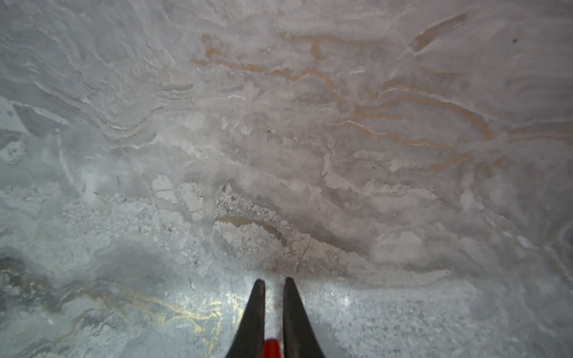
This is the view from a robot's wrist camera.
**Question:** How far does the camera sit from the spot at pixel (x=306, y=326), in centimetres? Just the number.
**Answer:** 6.6

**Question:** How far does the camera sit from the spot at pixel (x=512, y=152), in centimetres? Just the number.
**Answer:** 8.7

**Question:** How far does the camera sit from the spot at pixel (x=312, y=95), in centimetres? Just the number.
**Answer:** 9.5

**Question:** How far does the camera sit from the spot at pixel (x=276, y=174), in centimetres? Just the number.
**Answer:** 10.1

